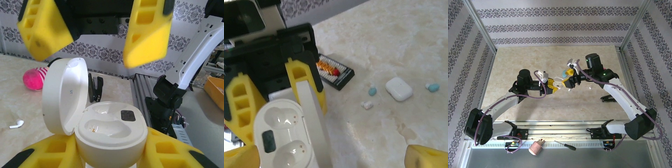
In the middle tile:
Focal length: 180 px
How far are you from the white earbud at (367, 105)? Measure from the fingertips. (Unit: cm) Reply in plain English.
From the fingertips, the distance to the white earbud at (367, 105) comes to 33.0 cm.

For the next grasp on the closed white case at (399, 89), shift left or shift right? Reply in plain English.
The lateral correction needed for the closed white case at (399, 89) is to the right.

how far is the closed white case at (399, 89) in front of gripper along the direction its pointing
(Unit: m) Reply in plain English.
The along-axis distance from the fingertips to the closed white case at (399, 89) works out to 0.293 m.

